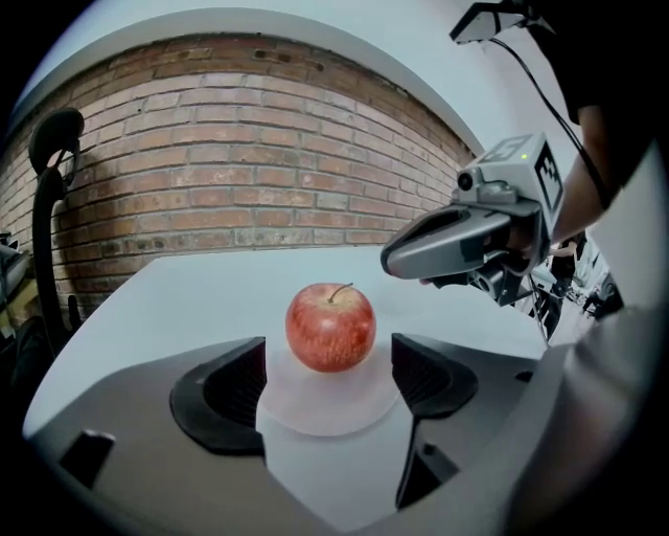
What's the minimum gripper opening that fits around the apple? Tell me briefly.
Maybe 7.0 centimeters.
